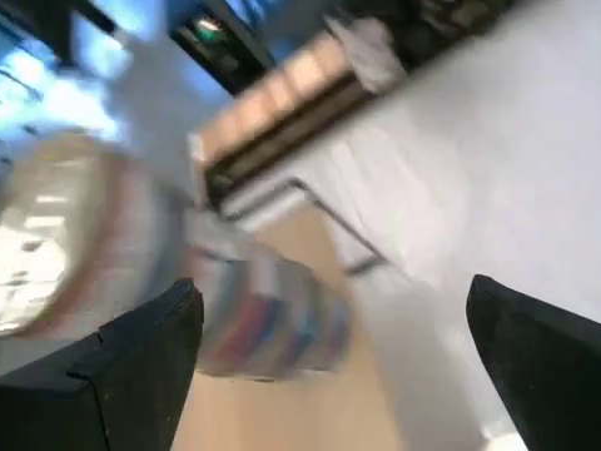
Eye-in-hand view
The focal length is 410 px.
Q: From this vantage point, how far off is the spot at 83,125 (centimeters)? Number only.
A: 296.1
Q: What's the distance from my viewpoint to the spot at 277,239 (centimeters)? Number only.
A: 35.7
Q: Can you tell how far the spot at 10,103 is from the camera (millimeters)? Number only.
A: 3918
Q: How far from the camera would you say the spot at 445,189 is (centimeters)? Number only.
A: 45.1
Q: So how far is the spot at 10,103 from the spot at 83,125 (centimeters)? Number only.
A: 162.9
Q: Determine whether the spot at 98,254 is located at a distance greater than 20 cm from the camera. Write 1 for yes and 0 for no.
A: 0
